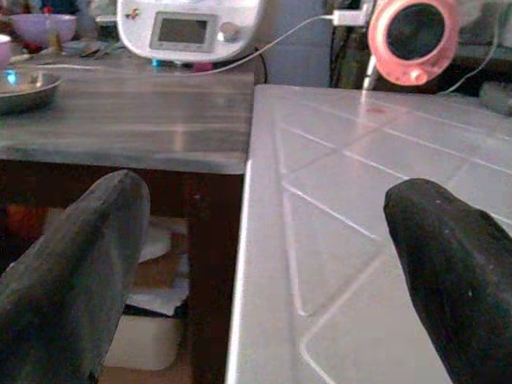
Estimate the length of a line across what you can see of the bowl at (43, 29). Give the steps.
True size ~ 7.2 cm
Edges: (43, 14), (43, 46)
Apparent size = 46 - 14 = 32 px
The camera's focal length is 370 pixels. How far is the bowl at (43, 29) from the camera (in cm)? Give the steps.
Depth = focal length * true size / apparent size = 370 * 7.2 / 32 = 83.2 cm
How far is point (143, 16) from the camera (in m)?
0.725
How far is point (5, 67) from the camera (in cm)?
53.7
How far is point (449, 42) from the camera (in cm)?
58.4
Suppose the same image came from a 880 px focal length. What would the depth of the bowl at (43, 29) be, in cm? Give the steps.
Depth = focal length * true size / apparent size = 880 * 7.2 / 32 = 198.0 cm
